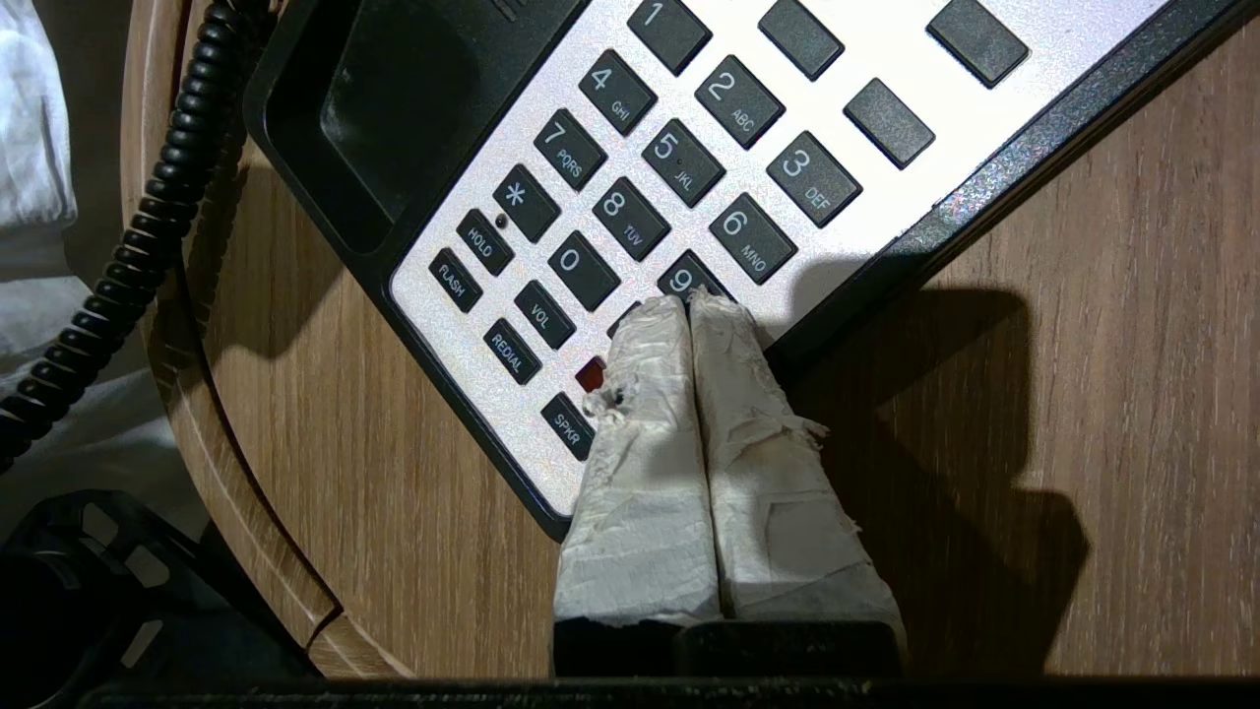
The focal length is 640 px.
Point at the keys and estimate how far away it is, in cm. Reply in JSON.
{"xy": [630, 217], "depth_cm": 12.4}
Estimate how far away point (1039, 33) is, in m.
0.094
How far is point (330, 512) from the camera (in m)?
0.211
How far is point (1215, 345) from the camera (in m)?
0.128
